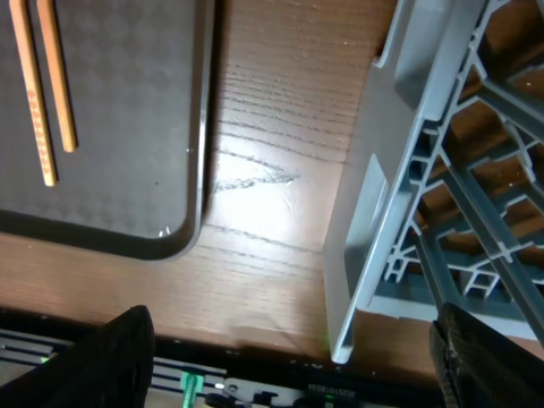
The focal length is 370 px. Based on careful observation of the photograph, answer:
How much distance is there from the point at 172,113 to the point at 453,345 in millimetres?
211

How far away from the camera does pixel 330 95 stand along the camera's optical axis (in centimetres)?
22.5

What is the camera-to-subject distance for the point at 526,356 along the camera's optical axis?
0.218 ft

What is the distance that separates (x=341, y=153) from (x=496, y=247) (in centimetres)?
11.4

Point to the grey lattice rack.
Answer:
(472, 170)

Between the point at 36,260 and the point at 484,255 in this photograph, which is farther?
the point at 36,260

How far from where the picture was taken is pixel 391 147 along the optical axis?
14.9 cm

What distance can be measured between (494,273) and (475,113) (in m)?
0.115

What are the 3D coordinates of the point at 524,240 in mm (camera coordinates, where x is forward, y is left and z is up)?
(243, -172, -25)

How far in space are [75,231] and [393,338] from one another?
0.289m

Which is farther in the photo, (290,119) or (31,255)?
(31,255)

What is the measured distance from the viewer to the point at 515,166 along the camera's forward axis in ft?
0.749

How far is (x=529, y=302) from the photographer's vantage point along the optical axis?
0.204 m

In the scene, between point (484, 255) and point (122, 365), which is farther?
point (484, 255)

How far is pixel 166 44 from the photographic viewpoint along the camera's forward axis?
8.65 inches

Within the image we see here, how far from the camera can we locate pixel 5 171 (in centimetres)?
28.5

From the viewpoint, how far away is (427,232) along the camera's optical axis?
25.0 centimetres

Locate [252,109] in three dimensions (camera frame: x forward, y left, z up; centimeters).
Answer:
(23.7, 1.2, 6.1)
